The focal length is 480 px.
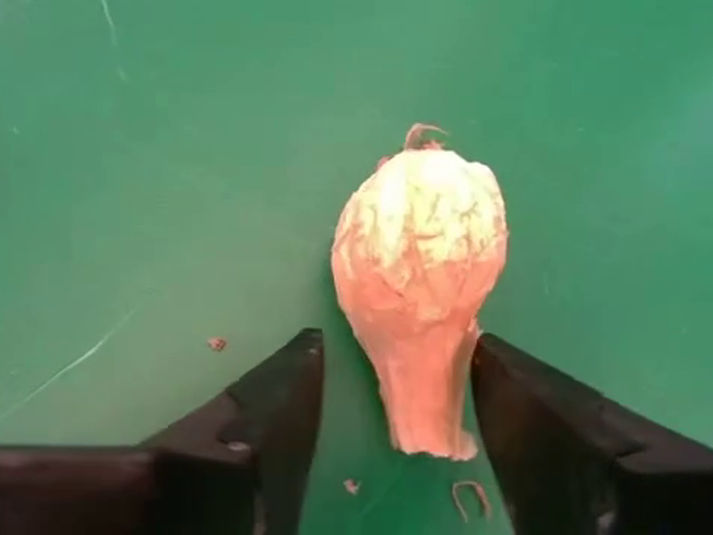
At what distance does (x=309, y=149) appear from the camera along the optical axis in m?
0.13

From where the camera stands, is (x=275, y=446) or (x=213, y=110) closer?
(x=275, y=446)

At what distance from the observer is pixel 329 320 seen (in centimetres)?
11.2

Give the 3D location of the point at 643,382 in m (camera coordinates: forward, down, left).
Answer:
(0.131, 0.031, -0.078)

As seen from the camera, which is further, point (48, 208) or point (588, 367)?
point (588, 367)

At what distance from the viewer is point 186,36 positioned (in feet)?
0.42

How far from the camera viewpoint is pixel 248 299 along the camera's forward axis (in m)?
0.11

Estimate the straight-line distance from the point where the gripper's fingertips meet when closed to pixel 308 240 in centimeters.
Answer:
3.3

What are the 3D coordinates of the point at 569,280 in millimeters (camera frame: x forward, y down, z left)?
(136, 4, -60)

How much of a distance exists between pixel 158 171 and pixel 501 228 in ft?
0.26

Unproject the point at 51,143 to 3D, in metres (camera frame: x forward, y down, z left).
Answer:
(0.108, -0.029, 0.071)

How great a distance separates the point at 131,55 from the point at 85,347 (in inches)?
3.00

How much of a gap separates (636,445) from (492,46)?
140mm

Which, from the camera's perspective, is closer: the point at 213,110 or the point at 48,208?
the point at 48,208

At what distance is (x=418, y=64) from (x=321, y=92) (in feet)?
0.12

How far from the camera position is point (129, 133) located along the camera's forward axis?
115 millimetres

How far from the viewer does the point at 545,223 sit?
141mm

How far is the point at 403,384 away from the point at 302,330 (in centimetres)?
2.7

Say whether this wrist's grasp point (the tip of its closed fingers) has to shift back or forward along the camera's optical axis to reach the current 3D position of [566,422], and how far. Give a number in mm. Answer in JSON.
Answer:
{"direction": "back", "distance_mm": 44}

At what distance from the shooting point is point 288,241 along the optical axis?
117mm

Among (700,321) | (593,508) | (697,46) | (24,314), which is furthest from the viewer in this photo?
(697,46)

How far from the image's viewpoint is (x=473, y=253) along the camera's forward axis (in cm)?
9.1

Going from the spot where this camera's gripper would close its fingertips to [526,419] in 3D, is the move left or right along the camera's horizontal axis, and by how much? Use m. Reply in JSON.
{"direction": "right", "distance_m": 0.020}

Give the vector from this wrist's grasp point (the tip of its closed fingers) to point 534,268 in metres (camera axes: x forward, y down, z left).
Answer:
(0.025, -0.020, -0.043)

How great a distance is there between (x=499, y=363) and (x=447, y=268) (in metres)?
0.02

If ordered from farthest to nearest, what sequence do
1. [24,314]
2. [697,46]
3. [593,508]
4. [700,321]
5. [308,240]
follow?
[697,46] > [700,321] > [308,240] > [24,314] > [593,508]

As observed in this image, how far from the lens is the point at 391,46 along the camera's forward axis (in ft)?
0.49
